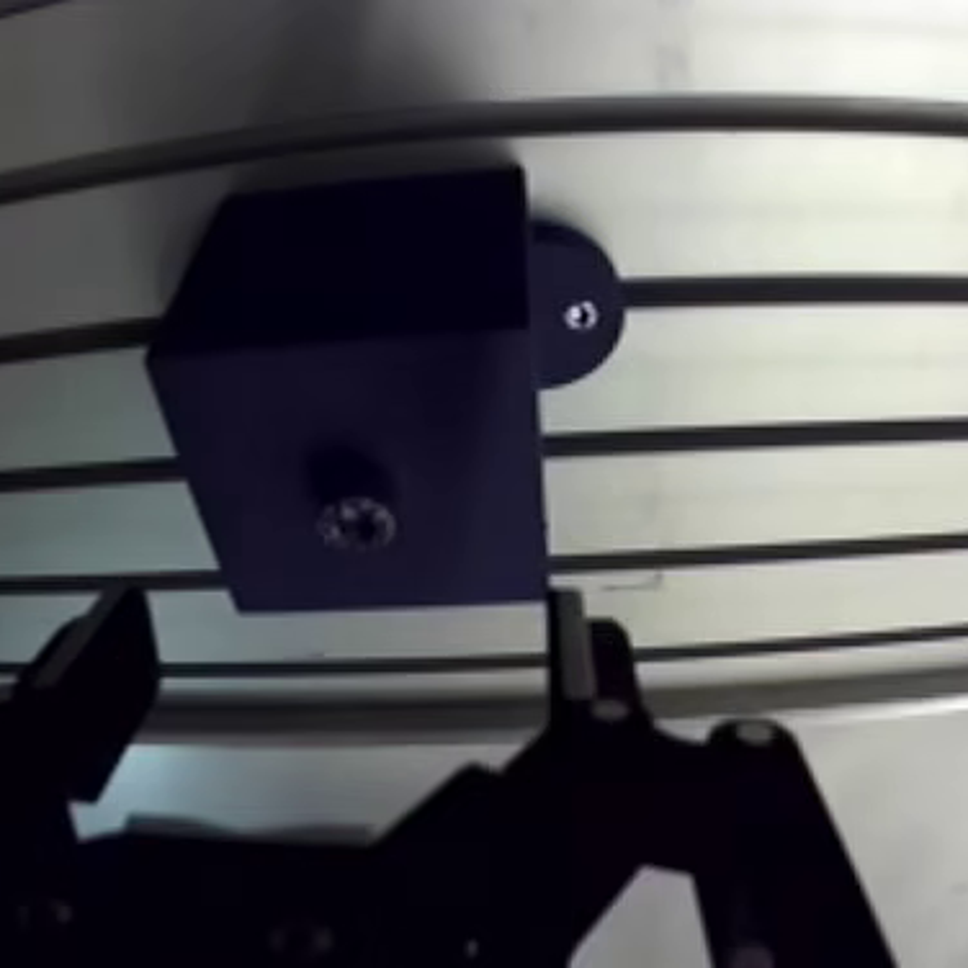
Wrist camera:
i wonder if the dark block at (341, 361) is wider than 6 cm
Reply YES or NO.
YES
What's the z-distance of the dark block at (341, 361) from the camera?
Approx. 17.9 cm
